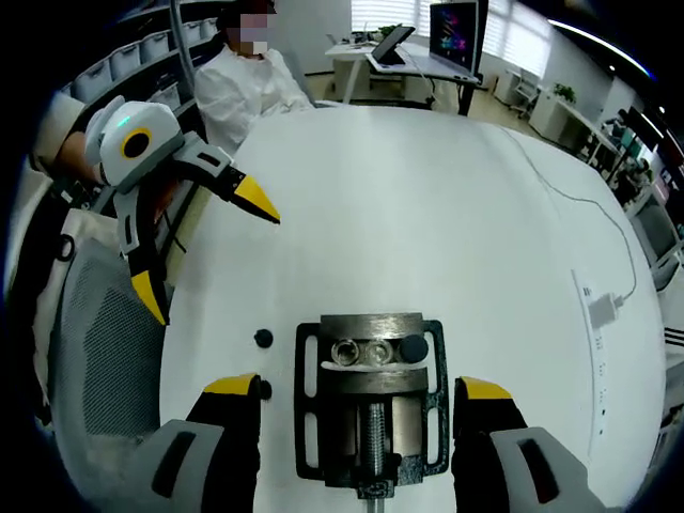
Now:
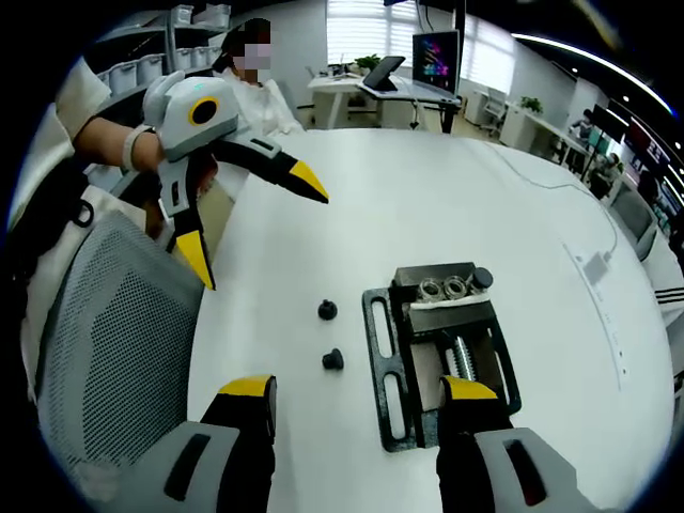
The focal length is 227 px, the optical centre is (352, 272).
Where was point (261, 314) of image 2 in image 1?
[212, 332]
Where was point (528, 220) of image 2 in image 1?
[534, 238]
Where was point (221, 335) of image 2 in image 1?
[183, 345]
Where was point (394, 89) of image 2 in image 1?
[401, 62]
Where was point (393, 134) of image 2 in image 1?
[394, 117]
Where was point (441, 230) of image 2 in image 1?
[413, 249]
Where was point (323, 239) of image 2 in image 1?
[276, 255]
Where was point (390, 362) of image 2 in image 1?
[311, 402]
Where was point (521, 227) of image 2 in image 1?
[522, 247]
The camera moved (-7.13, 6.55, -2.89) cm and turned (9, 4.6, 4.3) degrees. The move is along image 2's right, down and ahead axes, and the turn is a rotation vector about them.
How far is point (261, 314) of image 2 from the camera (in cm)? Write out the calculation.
Same point in image 1: (212, 332)
Lens distortion: too large to triangulate
Depth by eye ≈ 21.1 cm
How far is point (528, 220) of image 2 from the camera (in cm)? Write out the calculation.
Same point in image 1: (534, 238)
Lens distortion: too large to triangulate
Depth by eye ≈ 31.3 cm
